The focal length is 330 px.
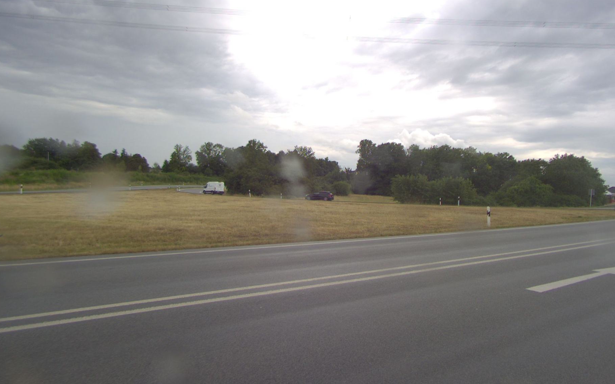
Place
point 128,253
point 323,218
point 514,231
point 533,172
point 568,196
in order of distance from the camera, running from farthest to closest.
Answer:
point 533,172 > point 568,196 > point 323,218 > point 514,231 > point 128,253

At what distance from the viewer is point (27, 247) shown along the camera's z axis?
344 inches

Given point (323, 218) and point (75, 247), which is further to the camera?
point (323, 218)

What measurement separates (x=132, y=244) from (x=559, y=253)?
11.4 meters

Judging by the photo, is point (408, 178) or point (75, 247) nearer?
point (75, 247)

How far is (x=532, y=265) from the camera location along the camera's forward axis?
23.1 feet

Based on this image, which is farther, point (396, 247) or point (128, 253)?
point (396, 247)

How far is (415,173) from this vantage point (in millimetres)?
62590

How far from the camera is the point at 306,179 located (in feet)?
247

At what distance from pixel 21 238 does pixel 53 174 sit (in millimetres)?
70190

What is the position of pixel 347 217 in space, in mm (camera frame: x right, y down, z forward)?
(2180, 1328, 18093)

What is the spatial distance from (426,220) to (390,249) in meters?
10.5

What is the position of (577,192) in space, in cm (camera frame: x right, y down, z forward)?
(5418, 18, 6610)

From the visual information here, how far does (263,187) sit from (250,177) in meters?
3.74

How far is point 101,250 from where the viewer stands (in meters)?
8.24

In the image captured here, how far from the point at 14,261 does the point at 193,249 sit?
11.5 feet

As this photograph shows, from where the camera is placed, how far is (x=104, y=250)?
26.9 ft

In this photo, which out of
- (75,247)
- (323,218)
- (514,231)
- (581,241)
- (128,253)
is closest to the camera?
(128,253)

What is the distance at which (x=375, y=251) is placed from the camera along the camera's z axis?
857cm

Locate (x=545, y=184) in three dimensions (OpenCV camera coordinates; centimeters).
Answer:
(4650, -141, 6457)

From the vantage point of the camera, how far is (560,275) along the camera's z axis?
620cm

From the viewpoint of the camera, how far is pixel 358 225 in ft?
49.6

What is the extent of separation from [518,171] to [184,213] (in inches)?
2832
